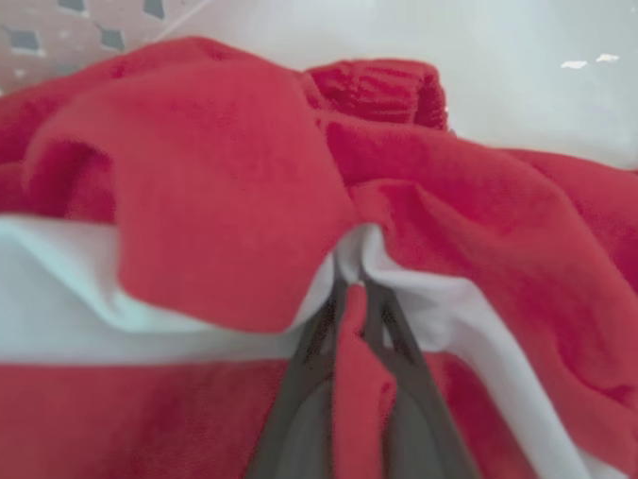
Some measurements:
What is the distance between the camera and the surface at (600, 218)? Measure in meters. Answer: 0.109 m
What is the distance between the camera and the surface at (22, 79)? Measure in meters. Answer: 0.113 m
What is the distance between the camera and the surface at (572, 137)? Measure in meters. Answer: 0.143 m
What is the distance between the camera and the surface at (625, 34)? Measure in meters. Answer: 0.128 m
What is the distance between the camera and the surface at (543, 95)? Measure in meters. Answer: 0.140 m
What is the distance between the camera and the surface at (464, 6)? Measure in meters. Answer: 0.131 m
